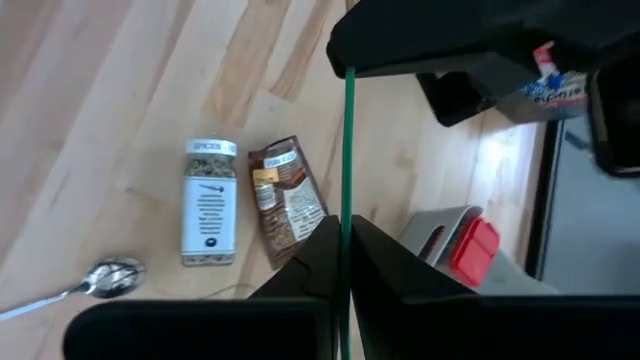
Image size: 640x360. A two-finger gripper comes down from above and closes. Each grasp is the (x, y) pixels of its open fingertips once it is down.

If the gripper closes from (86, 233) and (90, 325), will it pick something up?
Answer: No

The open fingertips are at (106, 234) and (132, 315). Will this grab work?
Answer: Yes

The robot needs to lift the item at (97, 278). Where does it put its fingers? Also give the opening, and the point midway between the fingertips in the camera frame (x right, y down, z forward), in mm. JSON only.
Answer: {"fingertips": [[113, 244], [119, 307]], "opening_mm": 53, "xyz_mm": [-169, 83, 271]}

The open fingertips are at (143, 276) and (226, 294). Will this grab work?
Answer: No

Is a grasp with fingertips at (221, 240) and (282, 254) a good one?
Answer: No

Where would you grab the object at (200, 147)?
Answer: [[168, 201], [242, 203]]

